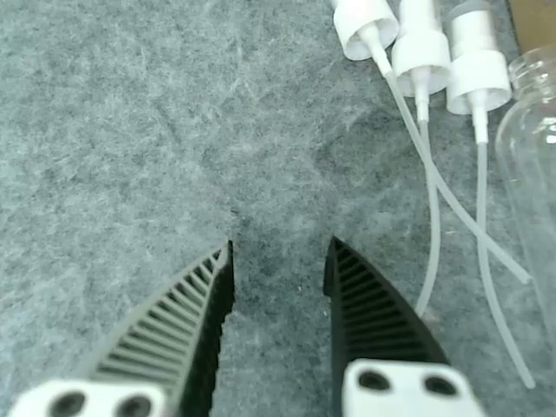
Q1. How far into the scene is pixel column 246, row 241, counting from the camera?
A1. 144 millimetres

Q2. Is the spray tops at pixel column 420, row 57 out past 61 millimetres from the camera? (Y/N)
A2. Y

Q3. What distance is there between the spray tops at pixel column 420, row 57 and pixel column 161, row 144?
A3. 100 millimetres

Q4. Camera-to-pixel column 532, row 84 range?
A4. 142 millimetres

